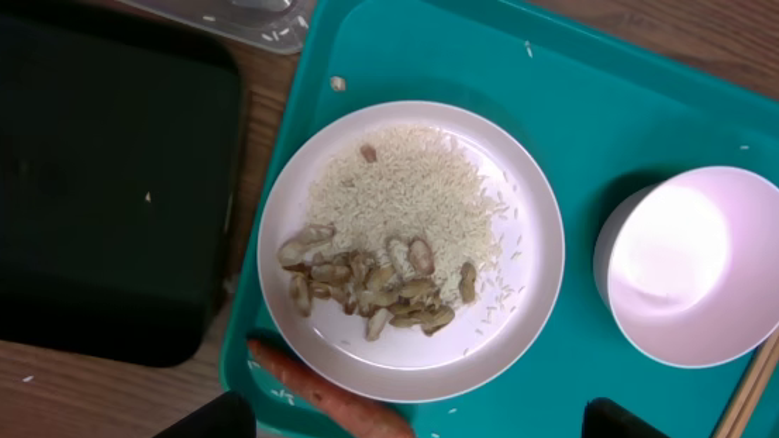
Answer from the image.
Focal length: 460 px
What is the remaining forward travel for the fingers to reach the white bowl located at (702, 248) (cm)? 20.4 cm
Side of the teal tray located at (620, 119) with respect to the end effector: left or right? right
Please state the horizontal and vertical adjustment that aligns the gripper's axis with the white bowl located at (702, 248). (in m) right: 0.189 m, then down: 0.057 m
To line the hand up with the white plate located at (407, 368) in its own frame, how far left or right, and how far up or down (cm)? left: 0.7 cm, then down: 13.2 cm
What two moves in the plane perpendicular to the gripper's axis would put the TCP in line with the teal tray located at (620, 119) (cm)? right: 12.9 cm, then up: 2.2 cm
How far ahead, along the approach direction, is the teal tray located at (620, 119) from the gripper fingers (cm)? 23.1 cm
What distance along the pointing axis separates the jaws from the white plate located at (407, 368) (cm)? 17.3 cm
